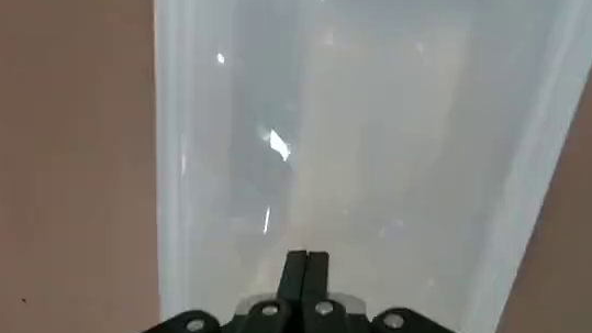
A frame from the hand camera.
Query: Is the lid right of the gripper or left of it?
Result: Right.
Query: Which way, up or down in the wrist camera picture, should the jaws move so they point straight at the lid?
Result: Up.
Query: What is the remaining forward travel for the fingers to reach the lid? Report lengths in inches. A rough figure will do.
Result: 5 in.
